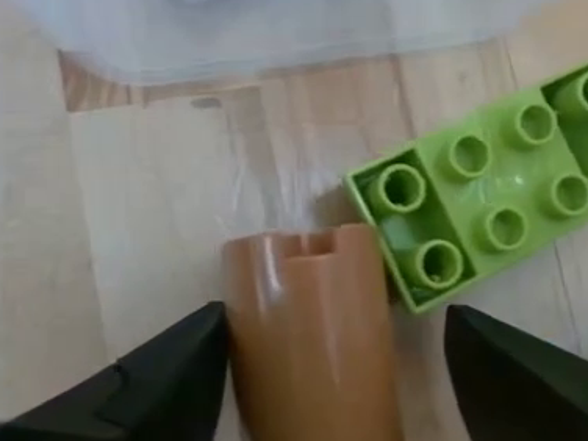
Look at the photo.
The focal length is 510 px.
Measured point to point, the light green brick at (502, 188) and the point at (89, 139) are 9.0 cm apart.
The light green brick at (502, 188) sits 10.7 cm from the camera.
The distance from the camera to the point at (247, 114) is 11.9 cm.
Going straight from the point at (247, 114) to the point at (366, 102) covers 2.9 cm.
The estimated depth of the point at (224, 78) from the camera is 11.9 cm.
A string stretched from the point at (490, 111) to the point at (224, 78) would measure 6.0 cm.
The range offset of the point at (485, 14) beyond the point at (490, 111) is 2.4 cm.
The 3D distance between the point at (485, 14) and the point at (455, 69) comes to 1.7 cm.
